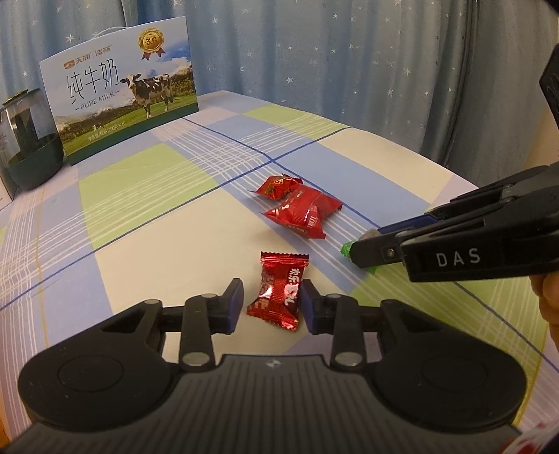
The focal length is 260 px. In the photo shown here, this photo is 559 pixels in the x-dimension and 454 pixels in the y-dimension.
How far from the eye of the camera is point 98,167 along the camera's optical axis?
323 millimetres

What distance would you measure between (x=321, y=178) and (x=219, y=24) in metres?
0.564

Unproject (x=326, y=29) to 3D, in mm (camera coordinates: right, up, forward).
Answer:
(162, 586, 632)

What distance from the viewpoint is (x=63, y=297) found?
6.32 inches

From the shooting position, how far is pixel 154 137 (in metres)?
0.387

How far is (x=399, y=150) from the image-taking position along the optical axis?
12.72 inches

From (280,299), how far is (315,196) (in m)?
0.092

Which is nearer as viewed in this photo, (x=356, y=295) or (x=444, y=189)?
(x=356, y=295)

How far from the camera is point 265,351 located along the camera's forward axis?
0.141 m

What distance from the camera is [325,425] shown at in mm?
39

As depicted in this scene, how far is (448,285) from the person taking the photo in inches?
6.44

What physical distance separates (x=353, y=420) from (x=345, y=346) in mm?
27

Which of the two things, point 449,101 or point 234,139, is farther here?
point 449,101

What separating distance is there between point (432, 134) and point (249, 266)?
1.218m

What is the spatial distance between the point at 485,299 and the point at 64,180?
1.742 feet

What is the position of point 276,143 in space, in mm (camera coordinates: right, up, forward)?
(4, 103, 337)

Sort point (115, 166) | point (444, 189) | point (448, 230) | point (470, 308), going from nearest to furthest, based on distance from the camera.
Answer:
point (448, 230)
point (470, 308)
point (444, 189)
point (115, 166)

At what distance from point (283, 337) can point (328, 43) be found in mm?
835

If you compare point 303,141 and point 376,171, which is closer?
point 376,171

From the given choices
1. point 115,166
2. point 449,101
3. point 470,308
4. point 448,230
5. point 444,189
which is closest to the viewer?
point 448,230

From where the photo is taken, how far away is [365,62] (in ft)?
2.557

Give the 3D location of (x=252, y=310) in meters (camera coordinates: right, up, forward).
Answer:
(-0.013, -0.055, 0.156)

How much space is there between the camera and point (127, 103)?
368mm
